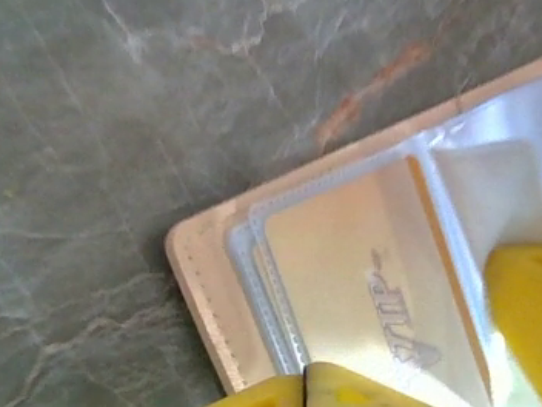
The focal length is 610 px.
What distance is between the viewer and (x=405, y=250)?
151 mm

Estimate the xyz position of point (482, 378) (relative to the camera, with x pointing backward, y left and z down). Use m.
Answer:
(-0.159, -0.056, 0.046)

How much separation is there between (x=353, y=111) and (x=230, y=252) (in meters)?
0.056

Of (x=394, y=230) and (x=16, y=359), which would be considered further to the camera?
(x=394, y=230)

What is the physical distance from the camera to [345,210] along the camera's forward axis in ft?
0.466

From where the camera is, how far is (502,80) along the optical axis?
19.2 cm

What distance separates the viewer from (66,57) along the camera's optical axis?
4.64 inches

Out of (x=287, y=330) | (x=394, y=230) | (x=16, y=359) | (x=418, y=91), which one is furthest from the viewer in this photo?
(x=418, y=91)

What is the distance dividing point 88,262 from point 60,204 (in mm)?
12

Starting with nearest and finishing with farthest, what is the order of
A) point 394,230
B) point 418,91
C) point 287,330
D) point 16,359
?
point 16,359 < point 287,330 < point 394,230 < point 418,91

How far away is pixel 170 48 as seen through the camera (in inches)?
5.12

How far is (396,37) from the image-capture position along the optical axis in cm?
17.0

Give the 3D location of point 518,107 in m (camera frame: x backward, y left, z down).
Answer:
(-0.187, -0.079, -0.031)

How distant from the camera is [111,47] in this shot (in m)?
0.123

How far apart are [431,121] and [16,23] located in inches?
4.28

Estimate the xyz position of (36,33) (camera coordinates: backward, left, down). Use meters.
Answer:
(-0.115, 0.044, -0.032)

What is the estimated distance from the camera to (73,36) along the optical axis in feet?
0.390

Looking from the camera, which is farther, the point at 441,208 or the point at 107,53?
the point at 441,208

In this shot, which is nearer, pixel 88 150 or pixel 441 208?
pixel 88 150

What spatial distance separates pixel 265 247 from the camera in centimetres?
12.8

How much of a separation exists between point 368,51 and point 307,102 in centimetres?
2.8

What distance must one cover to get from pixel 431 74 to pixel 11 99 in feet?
0.381
